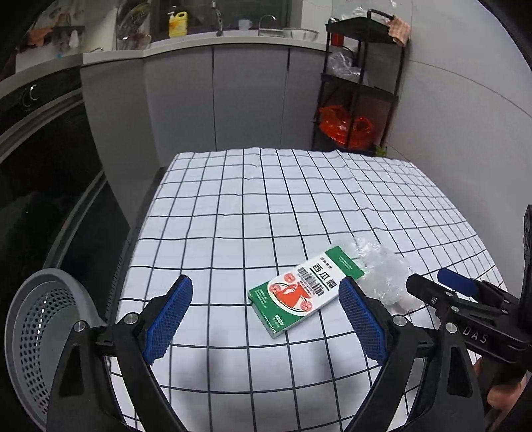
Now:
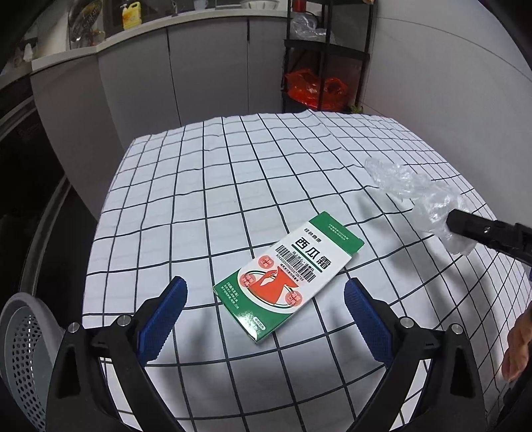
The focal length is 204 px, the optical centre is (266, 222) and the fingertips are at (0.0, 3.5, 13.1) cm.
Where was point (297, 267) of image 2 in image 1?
[311, 284]
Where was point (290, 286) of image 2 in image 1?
[305, 297]
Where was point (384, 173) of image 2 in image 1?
[393, 217]
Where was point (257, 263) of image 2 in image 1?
[283, 277]
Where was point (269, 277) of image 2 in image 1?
[291, 289]
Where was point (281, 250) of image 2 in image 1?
[301, 271]
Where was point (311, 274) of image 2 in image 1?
[320, 291]
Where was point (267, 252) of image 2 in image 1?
[290, 271]
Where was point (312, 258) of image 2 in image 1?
[323, 279]
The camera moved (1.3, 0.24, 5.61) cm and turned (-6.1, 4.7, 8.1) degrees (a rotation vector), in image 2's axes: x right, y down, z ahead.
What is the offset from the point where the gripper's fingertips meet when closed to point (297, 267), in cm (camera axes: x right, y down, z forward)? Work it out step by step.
Same point in image 1: (311, 284)
Lens distortion: too large to triangulate
Depth by eye ~ 14.6 cm
Right of the camera = (x - centre x) * depth / focal length = (297 - 266) * 14.6 / 204 = 2.2 cm
Down from the camera = (y - centre y) * depth / focal length = (267 - 222) * 14.6 / 204 = 3.2 cm
From the fingertips = (right, down, depth) - fingertips = (2.2, 3.2, 14.6) - (0.0, 3.5, 13.1) = (2.2, -0.3, 1.5) cm
Would closing now pinch that exact spot? no
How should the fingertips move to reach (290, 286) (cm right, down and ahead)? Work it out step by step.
Same point in image 1: (305, 297)
Lens distortion: too large to triangulate
Depth by eye ~ 13.7 cm
Right of the camera ~ 1.7 cm
Down from the camera ~ 4.5 cm
From the fingertips = (right, down, depth) - fingertips = (1.7, 4.5, 13.7) - (0.0, 3.5, 13.1) = (1.7, 1.0, 0.6) cm
Would closing now pinch that exact spot? maybe
